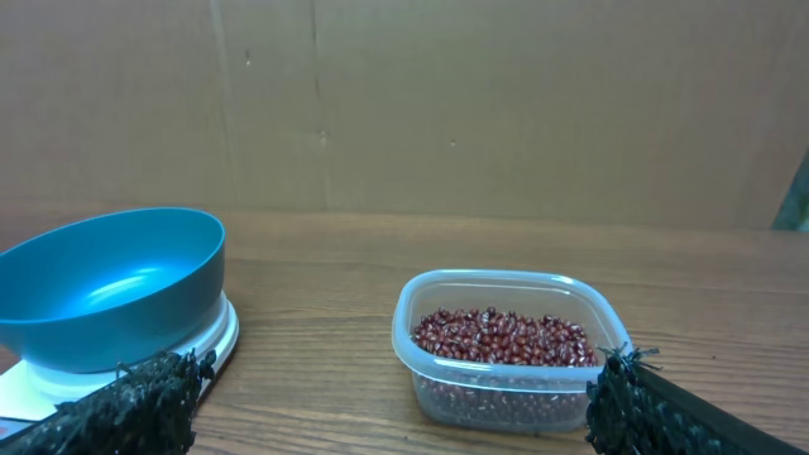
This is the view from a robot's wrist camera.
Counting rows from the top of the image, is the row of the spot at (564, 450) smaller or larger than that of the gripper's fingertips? larger
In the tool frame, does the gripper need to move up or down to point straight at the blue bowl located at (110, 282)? down
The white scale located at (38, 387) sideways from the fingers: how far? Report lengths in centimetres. left by 25.6
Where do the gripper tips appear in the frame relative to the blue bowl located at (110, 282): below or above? below
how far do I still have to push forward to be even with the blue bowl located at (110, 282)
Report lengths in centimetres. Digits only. 24.6
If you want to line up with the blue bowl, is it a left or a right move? left
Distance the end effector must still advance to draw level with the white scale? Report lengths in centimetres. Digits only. 13.9
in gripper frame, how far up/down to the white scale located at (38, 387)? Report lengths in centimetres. down by 15.1
